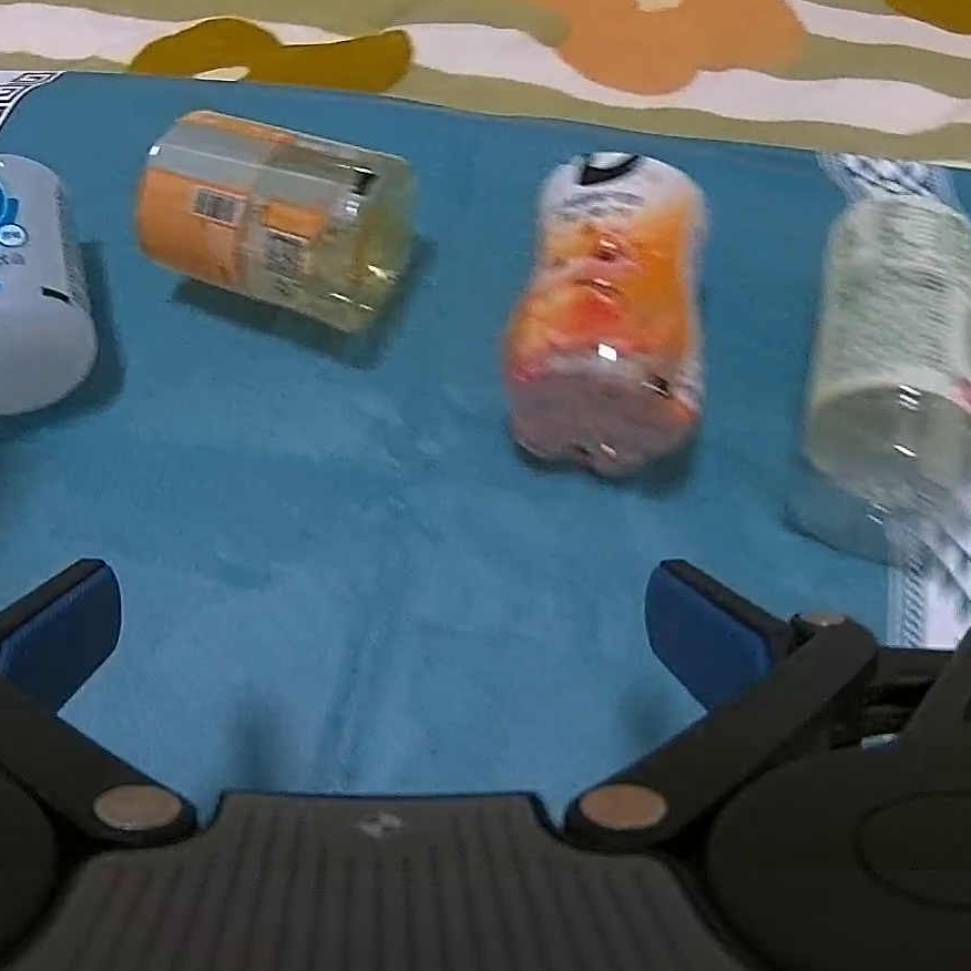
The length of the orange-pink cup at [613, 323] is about ten centimetres.
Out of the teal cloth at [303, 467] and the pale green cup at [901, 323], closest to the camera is the pale green cup.
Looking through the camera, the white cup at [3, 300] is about twenty-four centimetres away.
